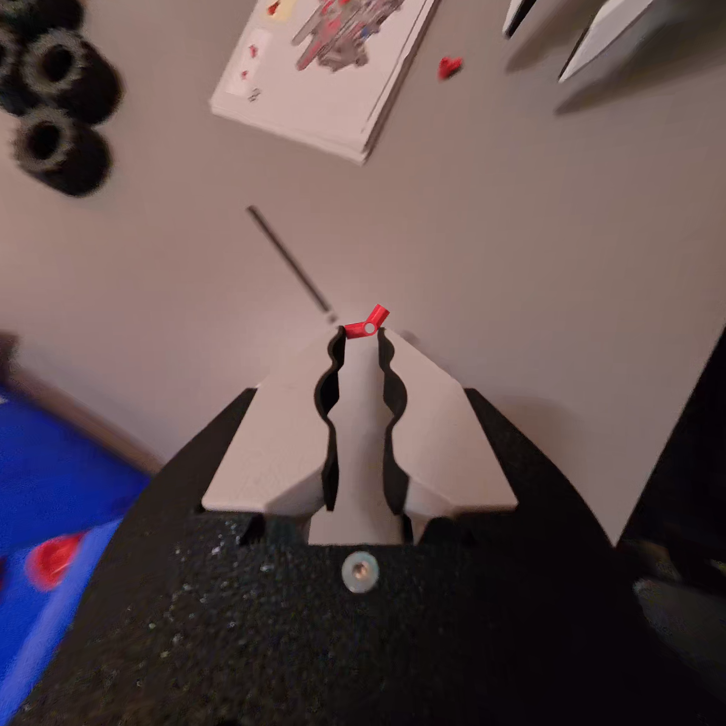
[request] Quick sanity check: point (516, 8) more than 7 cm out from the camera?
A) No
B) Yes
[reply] B
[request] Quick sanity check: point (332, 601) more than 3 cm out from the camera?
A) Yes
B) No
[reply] A
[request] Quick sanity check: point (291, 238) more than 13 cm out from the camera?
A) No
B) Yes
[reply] B
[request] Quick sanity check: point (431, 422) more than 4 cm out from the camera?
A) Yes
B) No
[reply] A
